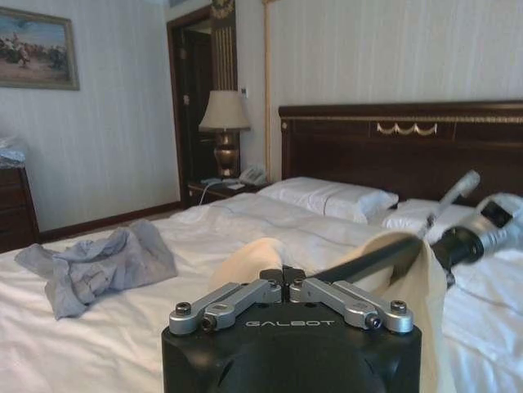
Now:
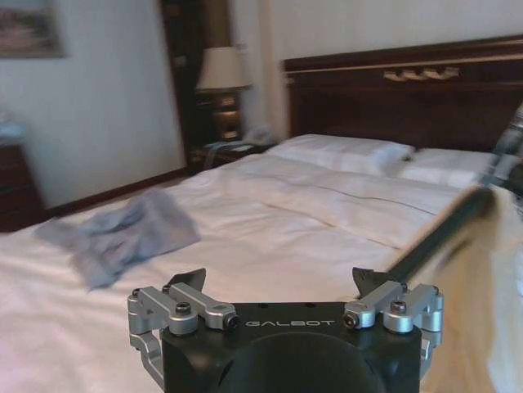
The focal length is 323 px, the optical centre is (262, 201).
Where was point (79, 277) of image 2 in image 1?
[50, 305]
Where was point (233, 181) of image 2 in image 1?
[220, 218]
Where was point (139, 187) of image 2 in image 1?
[134, 217]
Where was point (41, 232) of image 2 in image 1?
[22, 256]
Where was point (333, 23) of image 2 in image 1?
[328, 76]
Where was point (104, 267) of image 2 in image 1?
[76, 296]
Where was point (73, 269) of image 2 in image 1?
[45, 297]
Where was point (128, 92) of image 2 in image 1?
[133, 126]
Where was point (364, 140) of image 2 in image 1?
[353, 187]
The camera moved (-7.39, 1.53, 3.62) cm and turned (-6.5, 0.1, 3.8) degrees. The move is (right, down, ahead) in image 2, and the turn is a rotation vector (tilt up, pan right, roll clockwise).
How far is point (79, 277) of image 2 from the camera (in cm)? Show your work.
In image 1: (50, 305)
Lens distortion: small
Without the rotation = (50, 305) rotated by (6.5, -0.1, -3.8) degrees = (62, 279)
Disparity in x = 62 − 79 = -17 px
Pixels from centre = 62 − 262 = -200 px
Depth = (focal length × move right − pixels from centre × move ahead) / disparity = (323 × (-7.39) − (-200) × 3.62) / (-17) = (-2386.97 − (-724)) / (-17) = -1662.97 / (-17) = 97.8 cm
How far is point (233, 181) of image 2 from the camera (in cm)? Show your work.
In image 1: (220, 218)
Lens distortion: small
Without the rotation = (220, 218) rotated by (6.5, -0.1, -3.8) degrees = (219, 184)
Disparity in x = 219 − 233 = -14 px
Pixels from centre = 219 − 262 = -43 px
Depth = (focal length × move right − pixels from centre × move ahead) / disparity = (323 × (-7.39) − (-43) × 3.62) / (-14) = (-2386.97 − (-155.66)) / (-14) = -2231.31 / (-14) = 159.4 cm
